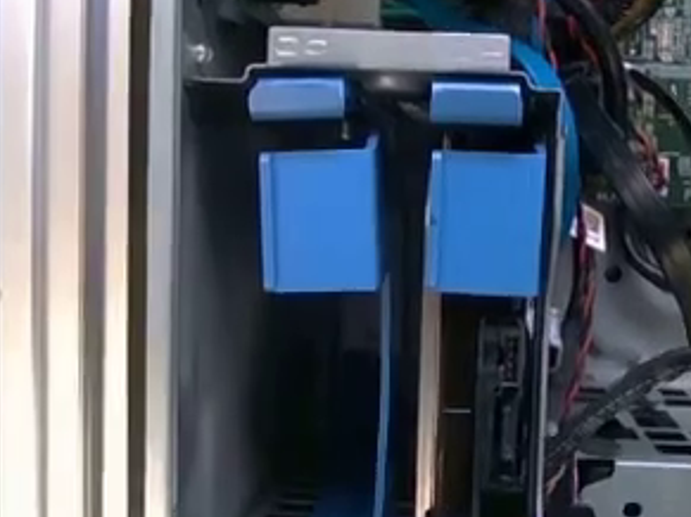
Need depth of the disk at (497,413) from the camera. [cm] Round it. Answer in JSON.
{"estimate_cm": 18}

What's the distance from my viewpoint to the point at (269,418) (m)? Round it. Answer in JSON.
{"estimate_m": 0.26}

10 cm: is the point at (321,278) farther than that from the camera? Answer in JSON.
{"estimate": true}

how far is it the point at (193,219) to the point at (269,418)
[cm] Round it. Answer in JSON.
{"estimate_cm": 9}

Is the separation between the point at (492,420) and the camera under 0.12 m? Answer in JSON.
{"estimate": false}

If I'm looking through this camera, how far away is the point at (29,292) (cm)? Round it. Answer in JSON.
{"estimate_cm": 35}

